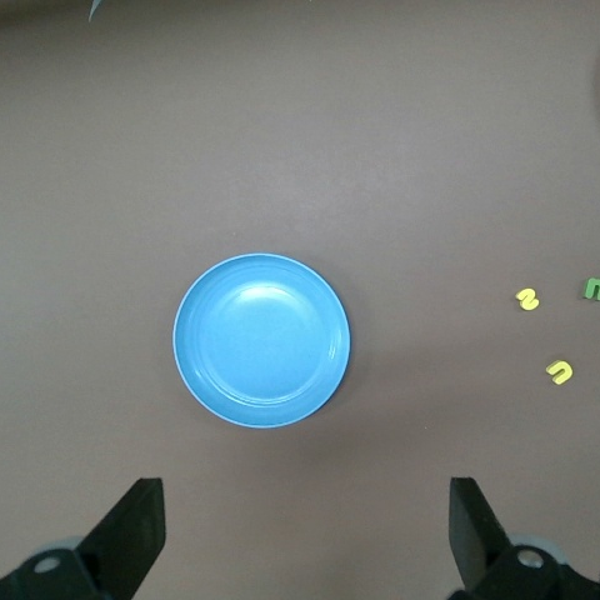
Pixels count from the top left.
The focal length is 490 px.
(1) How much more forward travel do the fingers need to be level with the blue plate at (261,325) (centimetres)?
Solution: 39.7 cm
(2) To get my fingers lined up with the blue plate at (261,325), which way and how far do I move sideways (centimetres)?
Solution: Left: 7.9 cm
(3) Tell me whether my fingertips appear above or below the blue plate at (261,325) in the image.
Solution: Below
